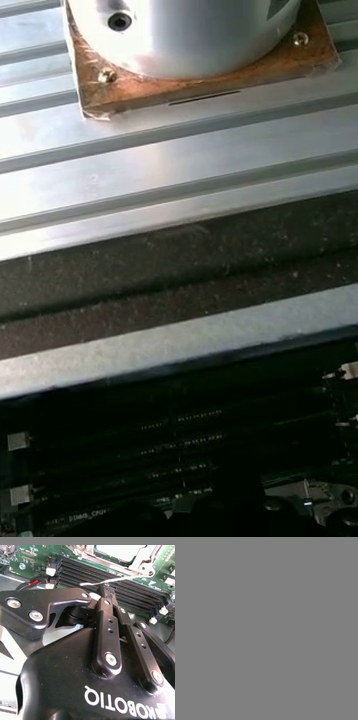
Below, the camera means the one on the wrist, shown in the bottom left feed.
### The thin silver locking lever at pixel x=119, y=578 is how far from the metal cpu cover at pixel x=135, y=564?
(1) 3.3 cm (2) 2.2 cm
(2) 2.2 cm

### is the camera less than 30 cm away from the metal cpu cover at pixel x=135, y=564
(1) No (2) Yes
(2) Yes

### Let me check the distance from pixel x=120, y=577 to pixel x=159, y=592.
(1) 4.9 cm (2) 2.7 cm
(1) 4.9 cm

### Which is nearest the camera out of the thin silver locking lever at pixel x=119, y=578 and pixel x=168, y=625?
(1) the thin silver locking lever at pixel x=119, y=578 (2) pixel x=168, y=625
(1) the thin silver locking lever at pixel x=119, y=578

